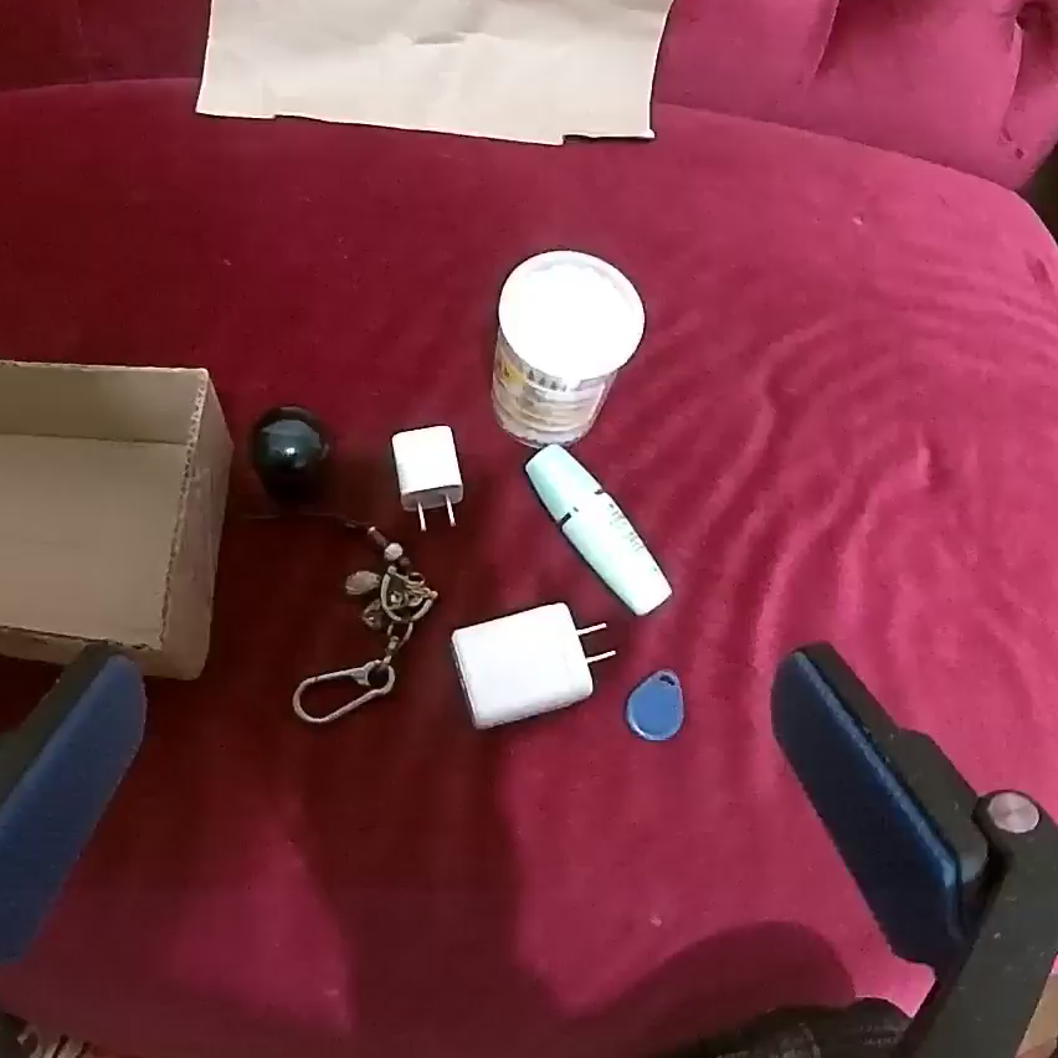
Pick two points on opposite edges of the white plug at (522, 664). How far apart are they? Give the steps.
Real size ≈ 5.2 cm
Edges: (461, 681), (581, 649)
Size in pixels = √((581 − 461)² + (681 − 649)²) = 124 px
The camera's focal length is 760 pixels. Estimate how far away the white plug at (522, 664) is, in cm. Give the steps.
Distance = focal length × real size ÷ size in pixels = 760 × 5.2 ÷ 124 = 31.9 cm
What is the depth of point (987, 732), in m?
0.32
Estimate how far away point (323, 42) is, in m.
0.46
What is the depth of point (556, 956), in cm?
26.7
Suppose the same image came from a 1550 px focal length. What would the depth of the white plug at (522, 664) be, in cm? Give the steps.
Distance = focal length × real size ÷ size in pixels = 1550 × 5.2 ÷ 124 = 65.0 cm
